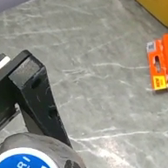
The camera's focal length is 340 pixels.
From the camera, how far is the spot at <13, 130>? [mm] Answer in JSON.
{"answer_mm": 558}
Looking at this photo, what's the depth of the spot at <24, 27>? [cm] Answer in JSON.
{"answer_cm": 70.6}
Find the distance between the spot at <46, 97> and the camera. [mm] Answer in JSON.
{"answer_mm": 222}
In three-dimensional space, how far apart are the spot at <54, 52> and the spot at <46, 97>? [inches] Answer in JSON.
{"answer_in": 17.2}
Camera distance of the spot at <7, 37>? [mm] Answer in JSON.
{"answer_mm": 697}
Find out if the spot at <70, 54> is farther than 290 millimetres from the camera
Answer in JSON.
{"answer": true}
